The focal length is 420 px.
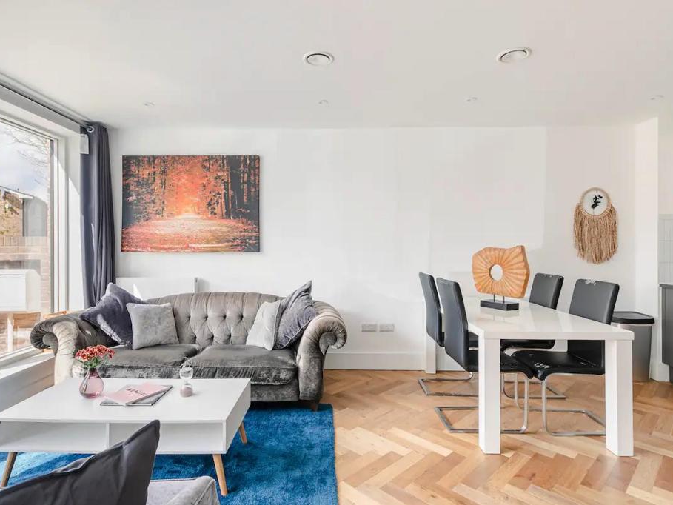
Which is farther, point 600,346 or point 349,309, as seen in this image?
point 349,309

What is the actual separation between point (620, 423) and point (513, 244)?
6.76ft

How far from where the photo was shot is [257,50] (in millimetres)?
2543

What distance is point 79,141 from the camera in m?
3.94

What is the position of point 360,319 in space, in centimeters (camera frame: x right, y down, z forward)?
(23, 66, 422)

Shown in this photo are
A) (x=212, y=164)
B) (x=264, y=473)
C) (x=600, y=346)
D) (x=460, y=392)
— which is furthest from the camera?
(x=212, y=164)

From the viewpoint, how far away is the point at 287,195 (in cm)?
423

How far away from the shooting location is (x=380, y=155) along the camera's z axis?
423 cm

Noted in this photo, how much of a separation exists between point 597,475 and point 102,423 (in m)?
2.60

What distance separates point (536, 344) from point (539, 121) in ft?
6.80

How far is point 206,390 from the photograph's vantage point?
8.05ft

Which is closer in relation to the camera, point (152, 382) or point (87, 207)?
point (152, 382)

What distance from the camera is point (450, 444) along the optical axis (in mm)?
2563

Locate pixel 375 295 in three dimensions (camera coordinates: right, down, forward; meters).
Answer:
(0.39, 0.43, 4.22)

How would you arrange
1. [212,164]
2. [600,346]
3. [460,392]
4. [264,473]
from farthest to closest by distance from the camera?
1. [212,164]
2. [460,392]
3. [600,346]
4. [264,473]

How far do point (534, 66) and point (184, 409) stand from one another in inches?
116

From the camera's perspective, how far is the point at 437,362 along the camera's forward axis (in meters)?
4.16

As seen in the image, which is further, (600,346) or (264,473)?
(600,346)

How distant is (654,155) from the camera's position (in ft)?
13.0

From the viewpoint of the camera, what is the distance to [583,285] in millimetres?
3154

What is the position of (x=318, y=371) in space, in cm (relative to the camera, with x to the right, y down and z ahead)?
(-13, 86, 308)

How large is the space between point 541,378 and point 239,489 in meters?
1.84

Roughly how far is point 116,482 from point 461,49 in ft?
8.81
